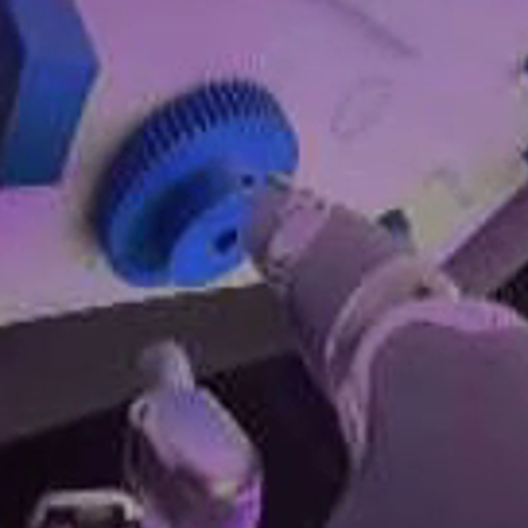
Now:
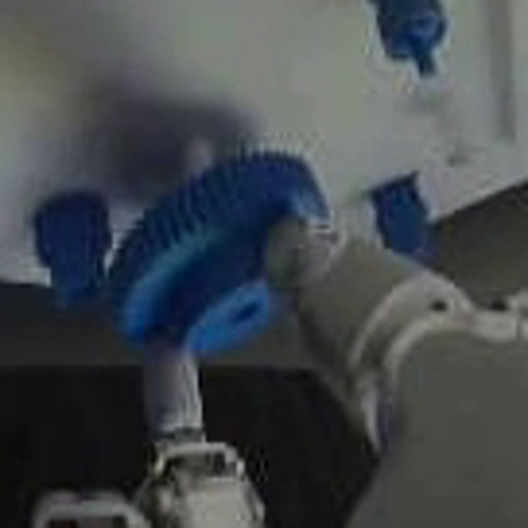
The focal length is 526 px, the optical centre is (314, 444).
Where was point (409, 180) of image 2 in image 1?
out of view
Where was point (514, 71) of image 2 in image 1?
out of view
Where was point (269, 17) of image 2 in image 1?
[487, 94]
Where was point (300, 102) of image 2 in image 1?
[494, 123]
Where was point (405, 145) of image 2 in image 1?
out of view
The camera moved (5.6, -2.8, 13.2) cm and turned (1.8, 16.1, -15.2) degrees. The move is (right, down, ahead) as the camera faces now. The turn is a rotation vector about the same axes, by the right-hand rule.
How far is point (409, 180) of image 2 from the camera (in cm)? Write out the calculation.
In image 1: out of view, so can't triangulate
Depth ≈ 19.8 cm
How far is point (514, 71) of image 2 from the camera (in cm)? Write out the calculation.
In image 1: out of view, so can't triangulate
Depth ≈ 13.2 cm
